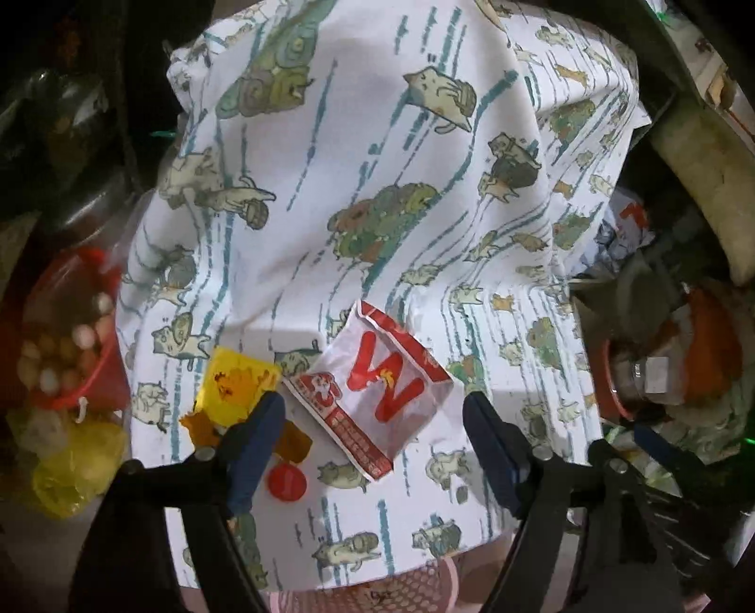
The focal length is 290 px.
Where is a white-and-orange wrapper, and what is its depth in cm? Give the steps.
Pixel: (376, 386)
Endpoints: (330, 434), (416, 340)
Apparent span = sqrt((416 - 330)^2 + (434 - 340)^2) = 127 px
Physical span ≈ 9.8 cm
Distance from the camera = focal length * physical span / apparent span = 290 * 9.8 / 127 = 22.4 cm
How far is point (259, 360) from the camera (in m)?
0.212
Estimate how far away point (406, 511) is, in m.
0.199
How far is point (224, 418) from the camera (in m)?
0.186
